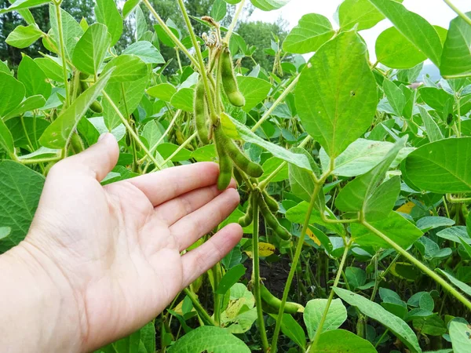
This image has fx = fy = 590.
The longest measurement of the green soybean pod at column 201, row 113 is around 5.2 cm.
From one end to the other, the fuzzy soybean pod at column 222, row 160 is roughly 5.3 cm.
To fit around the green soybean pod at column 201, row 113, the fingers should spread 1.1 cm.
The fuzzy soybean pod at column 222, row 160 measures 0.9 cm across.
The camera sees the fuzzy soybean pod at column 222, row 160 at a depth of 48.0 cm.
